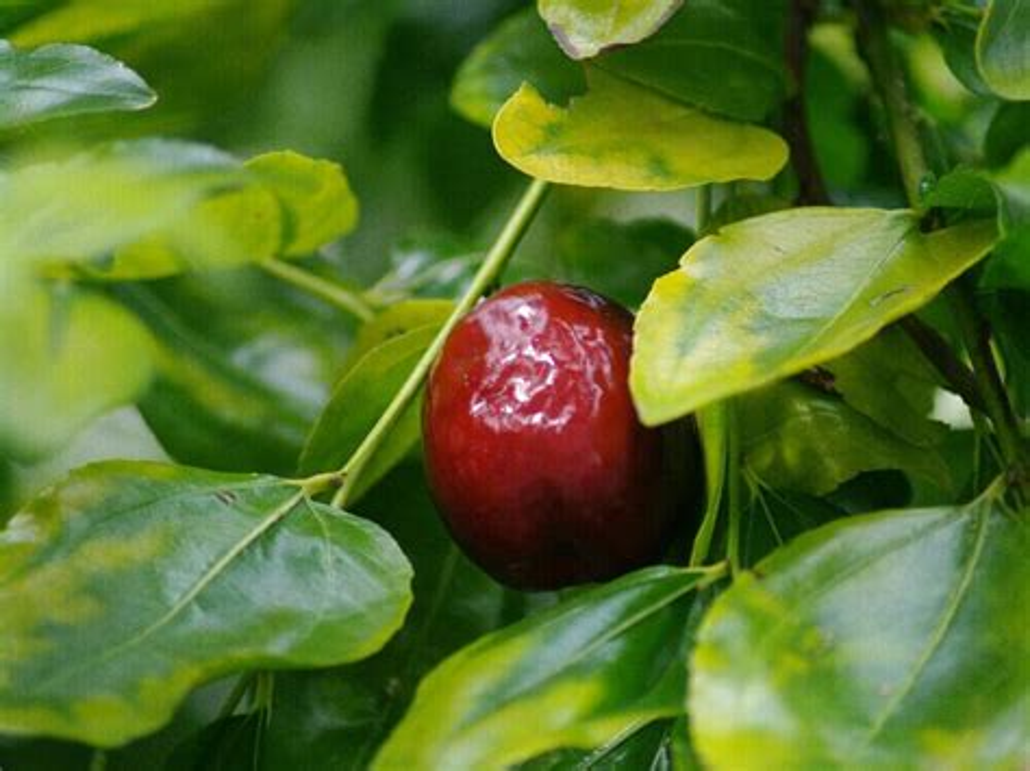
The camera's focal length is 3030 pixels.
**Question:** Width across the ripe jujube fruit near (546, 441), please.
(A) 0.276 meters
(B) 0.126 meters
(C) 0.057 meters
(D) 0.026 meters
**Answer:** (D) 0.026 meters

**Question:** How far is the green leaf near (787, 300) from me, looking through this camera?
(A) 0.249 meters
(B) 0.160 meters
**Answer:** (A) 0.249 meters

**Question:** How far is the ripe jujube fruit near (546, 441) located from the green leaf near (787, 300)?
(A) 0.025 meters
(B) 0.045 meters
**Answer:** (A) 0.025 meters

